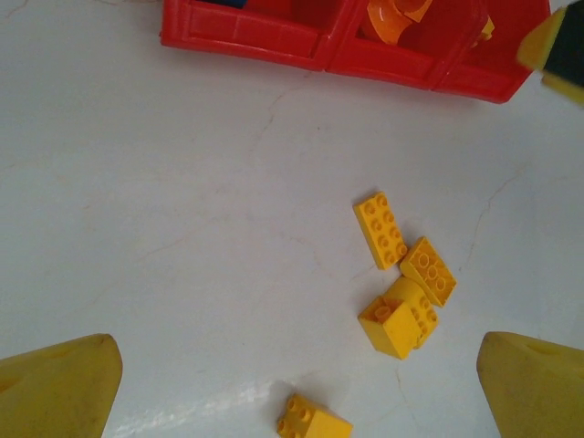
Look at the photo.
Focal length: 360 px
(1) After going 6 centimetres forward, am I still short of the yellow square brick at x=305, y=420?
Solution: Yes
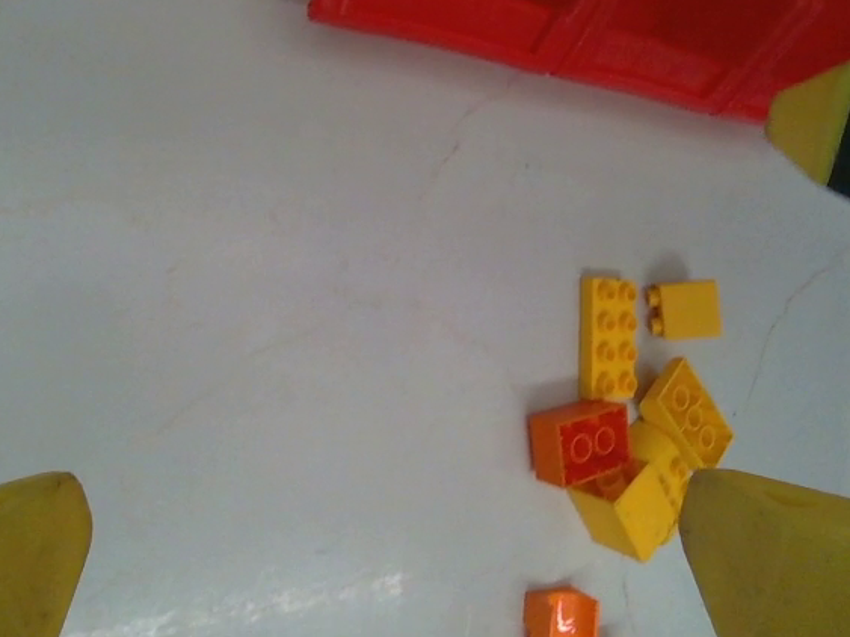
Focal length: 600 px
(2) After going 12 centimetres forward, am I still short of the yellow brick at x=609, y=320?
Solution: Yes
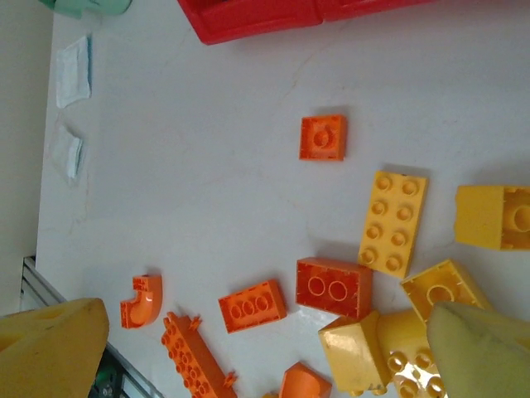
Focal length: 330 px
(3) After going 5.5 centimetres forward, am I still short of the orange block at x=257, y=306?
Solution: Yes
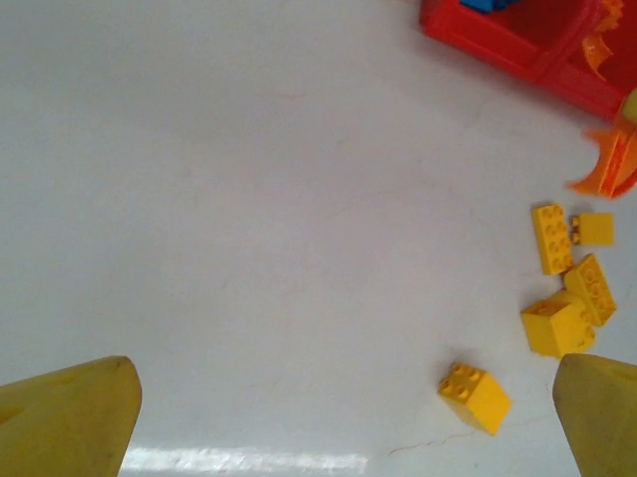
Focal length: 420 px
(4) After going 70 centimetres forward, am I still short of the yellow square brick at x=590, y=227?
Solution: No
